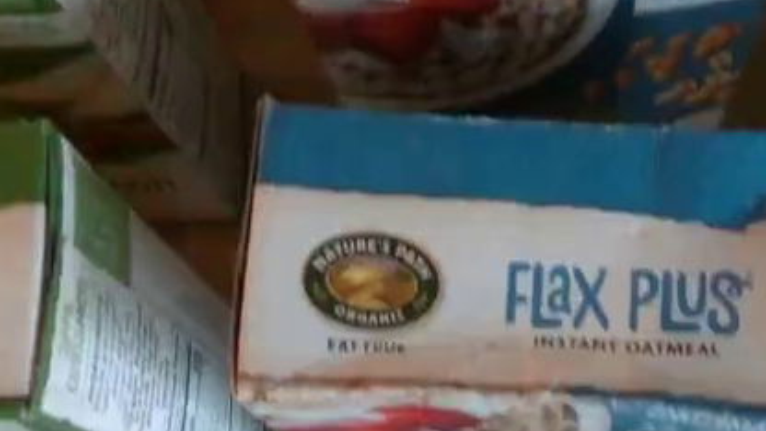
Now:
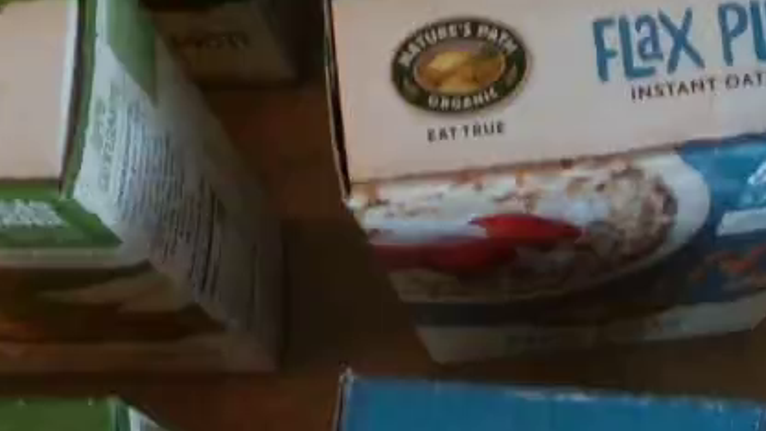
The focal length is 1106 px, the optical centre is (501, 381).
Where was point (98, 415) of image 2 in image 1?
[31, 132]
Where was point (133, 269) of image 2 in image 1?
[76, 50]
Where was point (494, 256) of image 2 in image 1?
[419, 36]
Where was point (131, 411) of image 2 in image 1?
[64, 140]
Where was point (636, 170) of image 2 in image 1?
out of view
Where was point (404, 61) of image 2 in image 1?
out of view
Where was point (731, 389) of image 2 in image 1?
hidden
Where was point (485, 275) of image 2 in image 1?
[417, 64]
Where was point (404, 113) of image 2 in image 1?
out of view
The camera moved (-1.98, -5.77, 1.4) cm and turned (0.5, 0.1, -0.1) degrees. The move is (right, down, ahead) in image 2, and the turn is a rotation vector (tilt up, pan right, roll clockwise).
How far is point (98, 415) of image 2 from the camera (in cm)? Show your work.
Match in image 1: (31, 132)
Lens distortion: small
Corrected for the turn = (31, 132) rotated by (-0.5, -0.1, 0.1) degrees = (30, 141)
Disparity in y = 141 - 415 = -274 px
Pixels from centre = 141 - 381 = -240 px
Depth = (focal length * move down - pixels from centre * move ahead) / disparity = (1106 * (-5.77) - (-240) * 1.4) / (-274) = (-6381.62 - (-336)) / (-274) = -6045.62 / (-274) = 22.1 cm
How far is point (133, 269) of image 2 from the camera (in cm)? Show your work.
Match in image 1: (76, 50)
Lens distortion: small
Corrected for the turn = (76, 50) rotated by (-0.5, -0.1, 0.1) degrees = (75, 60)
Disparity in y = 60 - 269 = -209 px
Pixels from centre = 60 - 381 = -321 px
Depth = (focal length * move down - pixels from centre * move ahead) / disparity = (1106 * (-5.77) - (-321) * 1.4) / (-209) = (-6381.62 - (-449.4)) / (-209) = -5932.22 / (-209) = 28.4 cm
